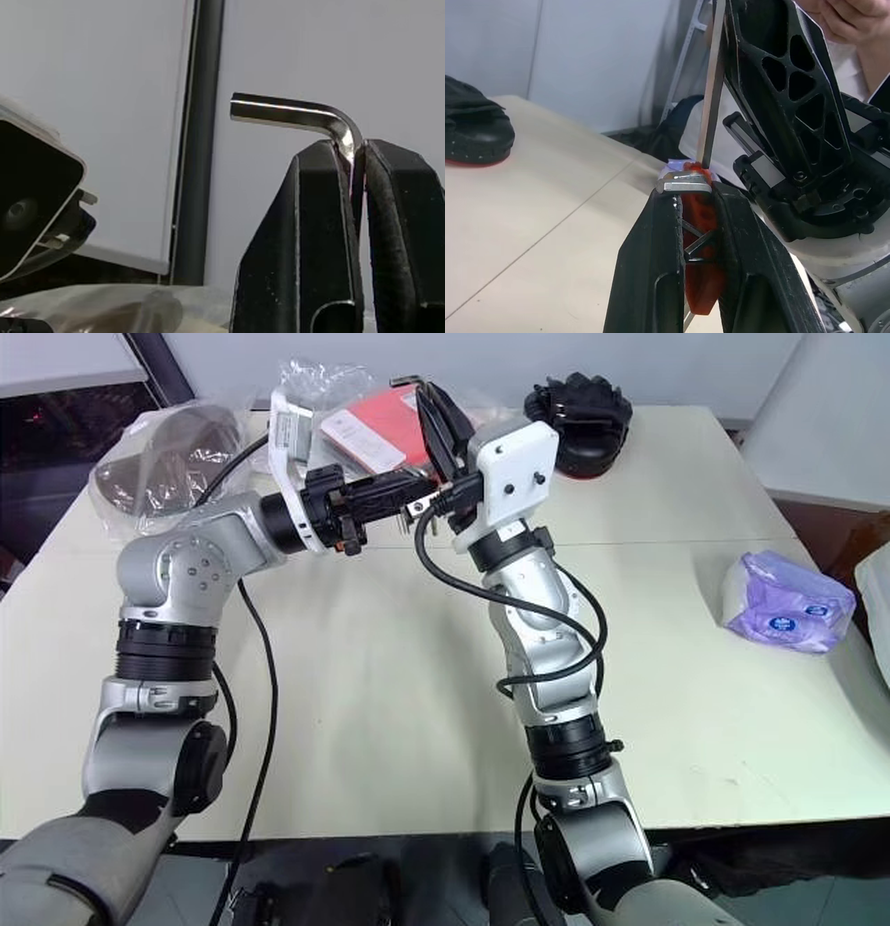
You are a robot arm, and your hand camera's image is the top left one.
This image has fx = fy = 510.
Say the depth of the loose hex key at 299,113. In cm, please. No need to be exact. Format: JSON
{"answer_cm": 11}
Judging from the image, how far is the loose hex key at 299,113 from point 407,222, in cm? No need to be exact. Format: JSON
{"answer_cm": 4}
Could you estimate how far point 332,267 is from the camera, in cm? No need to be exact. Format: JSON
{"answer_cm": 6}
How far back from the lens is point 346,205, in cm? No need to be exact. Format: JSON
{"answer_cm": 7}
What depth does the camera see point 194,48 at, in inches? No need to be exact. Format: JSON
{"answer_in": 32}
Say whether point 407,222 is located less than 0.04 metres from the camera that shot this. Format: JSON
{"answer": false}
